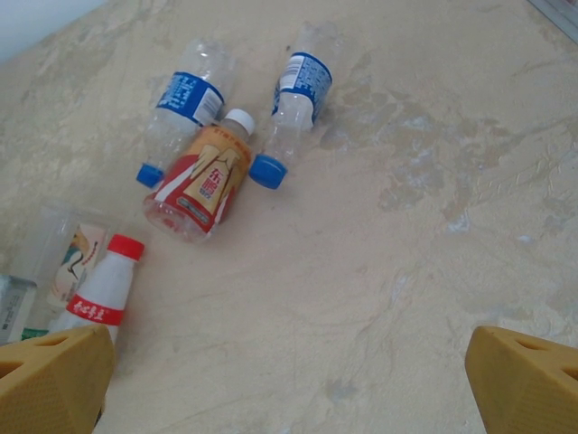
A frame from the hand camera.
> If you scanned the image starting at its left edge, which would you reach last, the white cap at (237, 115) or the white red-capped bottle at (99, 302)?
the white cap
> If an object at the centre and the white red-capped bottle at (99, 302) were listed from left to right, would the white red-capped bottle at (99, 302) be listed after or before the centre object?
before
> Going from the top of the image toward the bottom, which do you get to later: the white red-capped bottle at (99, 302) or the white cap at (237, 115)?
the white red-capped bottle
